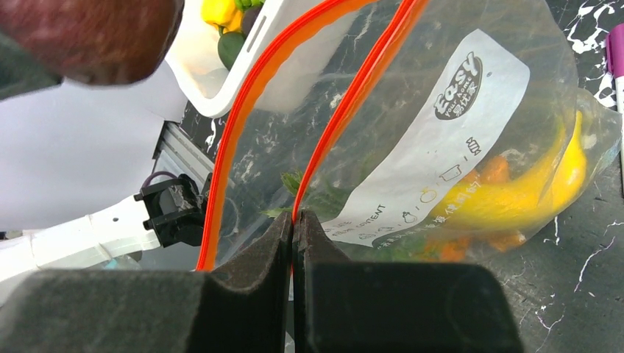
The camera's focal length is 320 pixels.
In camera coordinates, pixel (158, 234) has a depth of 405 mm.
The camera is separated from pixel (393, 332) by 29 mm.
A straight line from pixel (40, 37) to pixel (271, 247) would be 94 mm long.
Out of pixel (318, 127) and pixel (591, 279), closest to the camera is pixel (591, 279).
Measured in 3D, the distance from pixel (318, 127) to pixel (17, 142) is 523 mm.
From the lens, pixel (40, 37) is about 95 mm away.
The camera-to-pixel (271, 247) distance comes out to 98 mm.
